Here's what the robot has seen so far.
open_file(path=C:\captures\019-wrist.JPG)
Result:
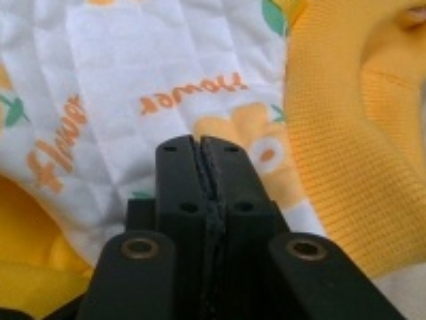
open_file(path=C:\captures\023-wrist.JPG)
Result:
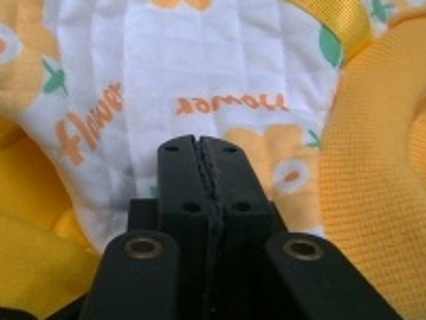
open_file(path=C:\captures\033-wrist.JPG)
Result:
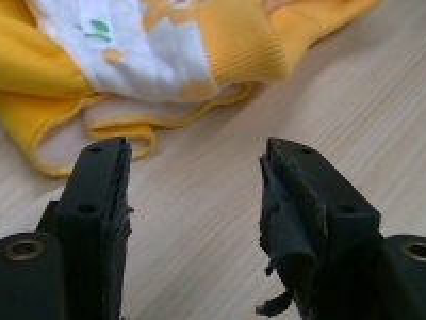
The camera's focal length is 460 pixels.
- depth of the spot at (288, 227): 8.5 centimeters
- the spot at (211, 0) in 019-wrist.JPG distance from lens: 14.1 centimeters
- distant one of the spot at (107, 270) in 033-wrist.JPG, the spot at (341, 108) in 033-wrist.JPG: The spot at (341, 108) in 033-wrist.JPG
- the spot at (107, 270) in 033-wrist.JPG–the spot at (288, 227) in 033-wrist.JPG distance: 3.3 centimeters
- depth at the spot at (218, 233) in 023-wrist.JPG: 8.1 centimeters
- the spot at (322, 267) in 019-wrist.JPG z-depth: 6.8 centimeters
